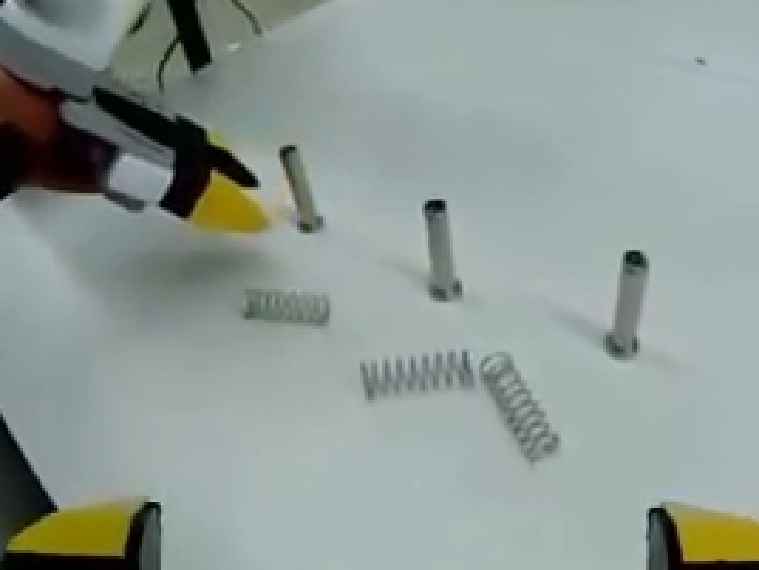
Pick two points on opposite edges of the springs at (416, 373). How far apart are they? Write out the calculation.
Real size ~ 5.5 cm
Edges: (360, 379), (473, 368)
Size in pixels = sqrt((473 - 360)**2 + (379 - 368)**2) = 114 px
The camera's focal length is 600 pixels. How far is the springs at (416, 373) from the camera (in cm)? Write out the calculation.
Distance = focal length * real size / size in pixels = 600 * 5.5 / 114 = 28.9 cm
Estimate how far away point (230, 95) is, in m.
0.577
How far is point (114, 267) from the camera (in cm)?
39.3
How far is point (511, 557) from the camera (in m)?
0.210
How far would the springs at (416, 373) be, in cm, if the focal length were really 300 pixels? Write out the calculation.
Distance = focal length * real size / size in pixels = 300 * 5.5 / 114 = 14.5 cm
